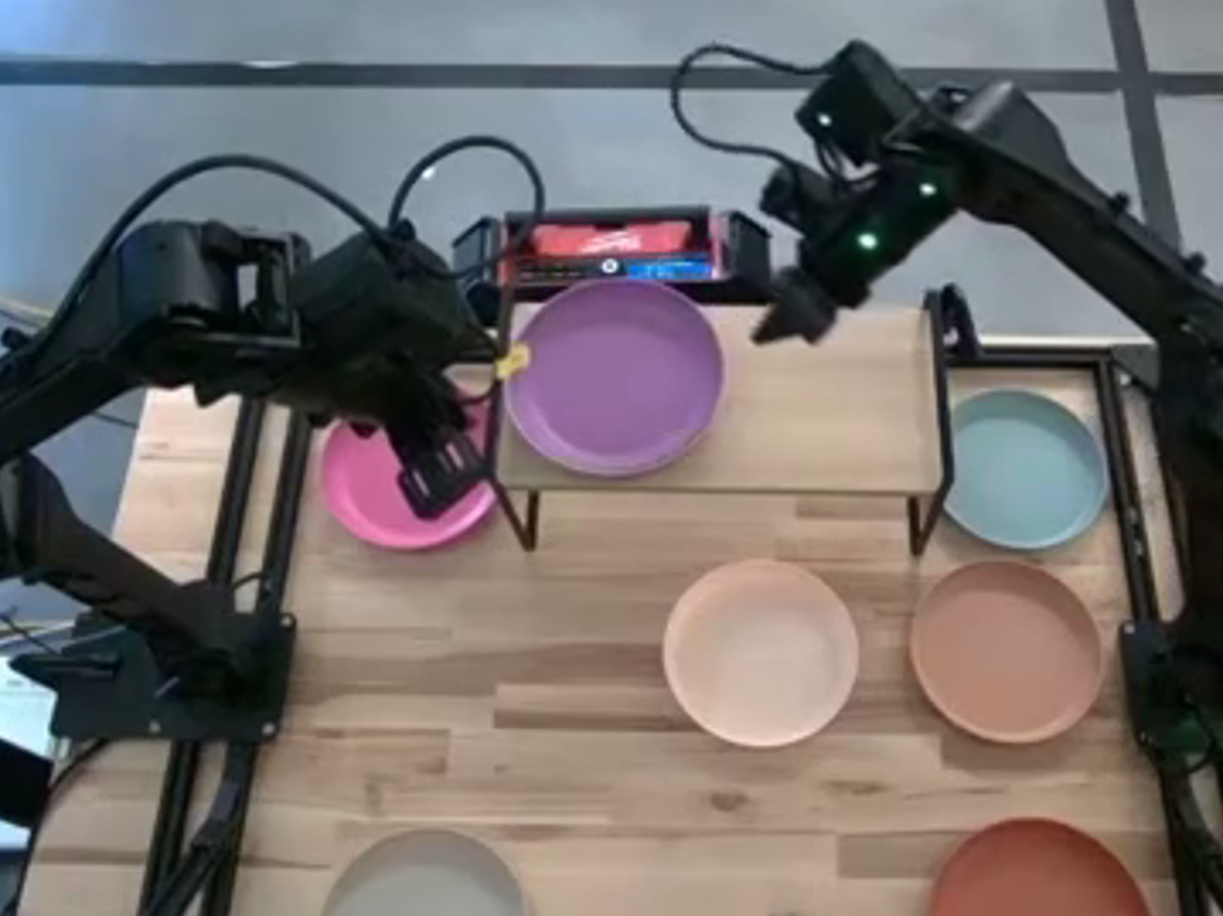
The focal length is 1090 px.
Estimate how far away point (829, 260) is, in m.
0.812
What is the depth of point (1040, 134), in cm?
69.9
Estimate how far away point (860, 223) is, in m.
0.791
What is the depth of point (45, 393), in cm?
57.7
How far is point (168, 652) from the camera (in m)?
0.889
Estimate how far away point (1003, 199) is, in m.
0.701
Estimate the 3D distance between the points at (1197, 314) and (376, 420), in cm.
52.4
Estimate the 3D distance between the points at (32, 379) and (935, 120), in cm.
57.8
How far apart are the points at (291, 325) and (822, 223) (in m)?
0.402
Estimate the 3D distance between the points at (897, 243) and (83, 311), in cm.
52.8
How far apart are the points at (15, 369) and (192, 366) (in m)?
0.117
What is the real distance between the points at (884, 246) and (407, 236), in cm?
36.1
